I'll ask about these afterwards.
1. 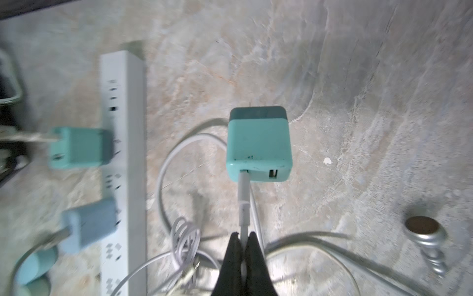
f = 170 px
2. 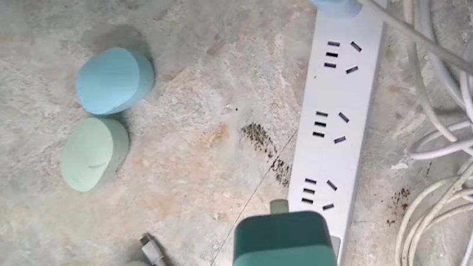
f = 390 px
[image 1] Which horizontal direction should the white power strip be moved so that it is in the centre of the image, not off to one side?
right

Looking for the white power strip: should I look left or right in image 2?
right

